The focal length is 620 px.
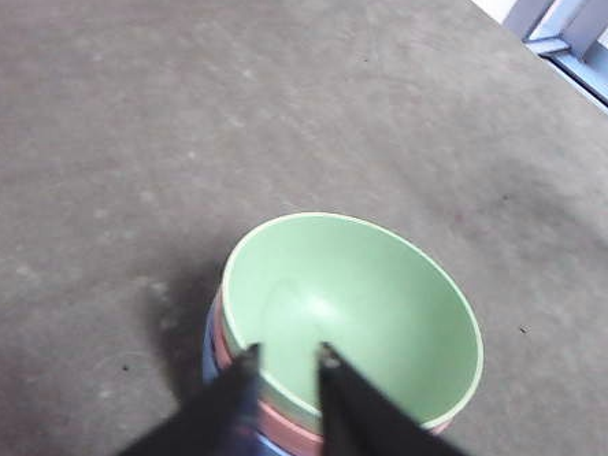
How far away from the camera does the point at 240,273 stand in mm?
363

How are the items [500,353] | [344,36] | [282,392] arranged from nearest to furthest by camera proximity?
[282,392] → [500,353] → [344,36]

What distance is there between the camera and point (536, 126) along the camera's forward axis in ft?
2.74

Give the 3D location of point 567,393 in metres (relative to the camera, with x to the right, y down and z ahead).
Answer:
(0.219, 0.138, 0.523)

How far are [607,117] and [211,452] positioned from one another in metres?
0.99

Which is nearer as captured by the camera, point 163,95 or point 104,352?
point 104,352

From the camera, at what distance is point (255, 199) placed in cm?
54.7

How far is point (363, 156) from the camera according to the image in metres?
0.65

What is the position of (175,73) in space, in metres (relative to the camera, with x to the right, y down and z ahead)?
(-0.130, -0.157, 0.630)

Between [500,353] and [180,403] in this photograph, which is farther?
[500,353]

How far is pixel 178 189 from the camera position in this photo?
1.708 ft

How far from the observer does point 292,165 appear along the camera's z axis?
1.960ft

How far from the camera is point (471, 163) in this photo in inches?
28.19

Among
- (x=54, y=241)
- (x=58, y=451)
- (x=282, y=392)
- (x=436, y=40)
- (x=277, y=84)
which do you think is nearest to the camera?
(x=282, y=392)

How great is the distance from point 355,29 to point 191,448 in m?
0.82

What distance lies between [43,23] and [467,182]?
464 millimetres

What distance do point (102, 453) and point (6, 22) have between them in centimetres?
43.2

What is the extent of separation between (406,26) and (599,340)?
52.6 centimetres

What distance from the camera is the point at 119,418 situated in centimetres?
36.9

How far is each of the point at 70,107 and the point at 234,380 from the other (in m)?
0.49

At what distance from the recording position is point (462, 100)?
31.93 inches

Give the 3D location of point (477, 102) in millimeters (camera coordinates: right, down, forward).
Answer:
(227, -166, 827)
